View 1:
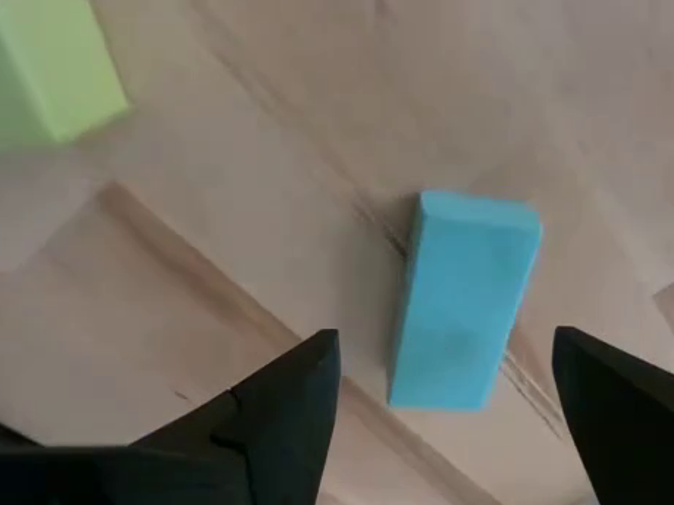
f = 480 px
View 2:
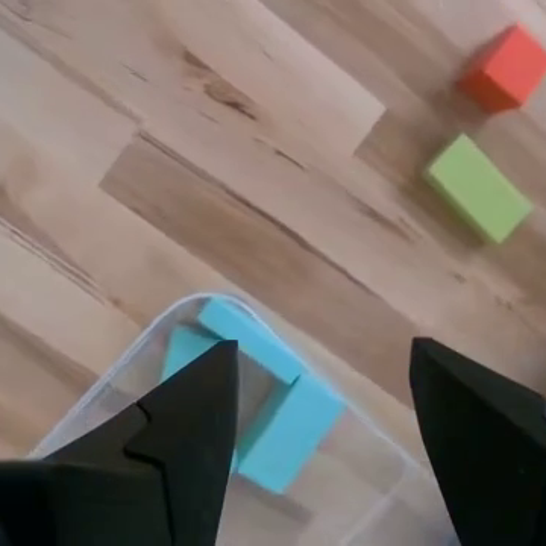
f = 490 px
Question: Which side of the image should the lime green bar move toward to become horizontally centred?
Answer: Left

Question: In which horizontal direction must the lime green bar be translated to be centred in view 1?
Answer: Right

